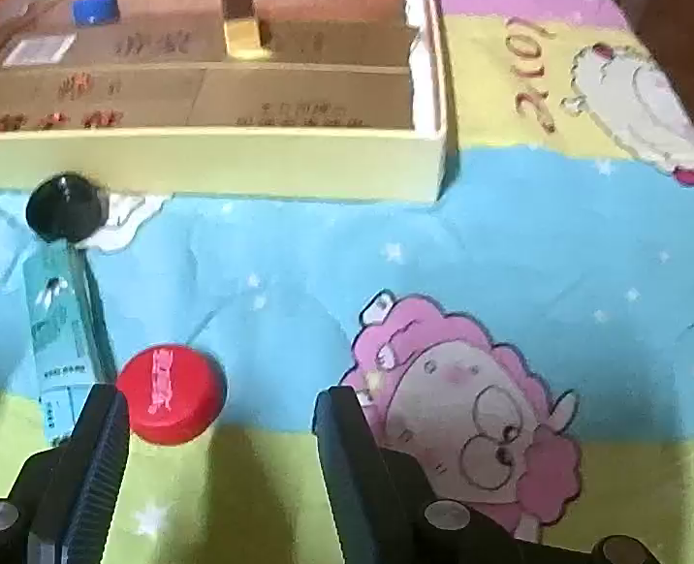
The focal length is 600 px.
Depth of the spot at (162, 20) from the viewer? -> Approximately 0.319 m
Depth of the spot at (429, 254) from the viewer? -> Approximately 0.210 m
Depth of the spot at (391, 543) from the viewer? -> Approximately 0.079 m
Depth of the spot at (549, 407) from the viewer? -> Approximately 0.173 m
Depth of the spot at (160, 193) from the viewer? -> Approximately 0.230 m
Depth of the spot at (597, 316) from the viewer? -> Approximately 0.193 m
